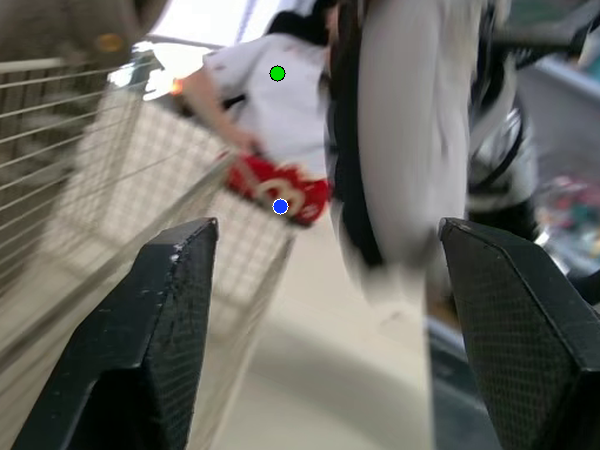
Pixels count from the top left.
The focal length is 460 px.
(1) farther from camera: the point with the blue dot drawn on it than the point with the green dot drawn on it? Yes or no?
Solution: No.
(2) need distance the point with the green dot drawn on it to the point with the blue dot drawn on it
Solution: 640 mm.
